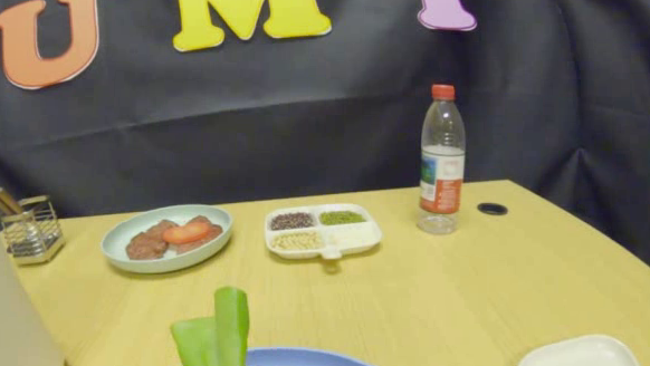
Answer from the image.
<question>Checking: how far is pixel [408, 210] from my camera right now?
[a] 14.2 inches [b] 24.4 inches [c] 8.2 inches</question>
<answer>b</answer>
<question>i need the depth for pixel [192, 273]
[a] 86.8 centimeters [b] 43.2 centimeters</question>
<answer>b</answer>
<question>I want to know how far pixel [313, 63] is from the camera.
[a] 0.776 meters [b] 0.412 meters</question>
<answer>a</answer>
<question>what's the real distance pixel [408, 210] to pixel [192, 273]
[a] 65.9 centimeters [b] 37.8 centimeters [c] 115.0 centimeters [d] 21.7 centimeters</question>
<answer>b</answer>
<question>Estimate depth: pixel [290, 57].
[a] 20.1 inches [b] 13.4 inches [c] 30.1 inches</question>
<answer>c</answer>
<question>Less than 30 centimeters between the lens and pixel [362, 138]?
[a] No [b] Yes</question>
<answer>a</answer>
